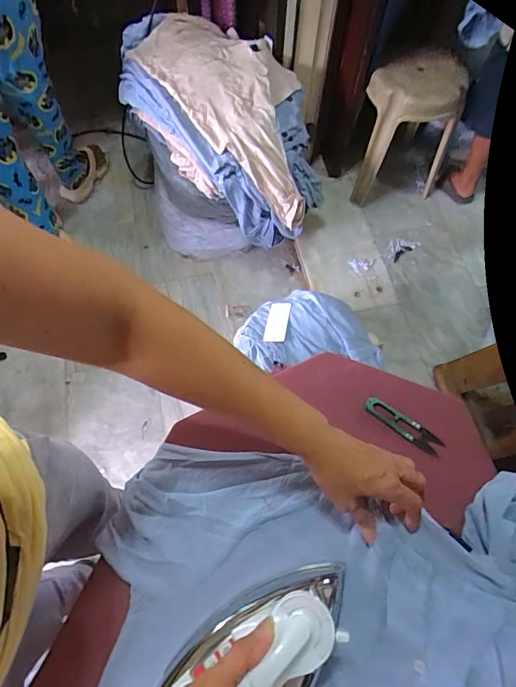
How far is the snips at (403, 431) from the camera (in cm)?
50.6
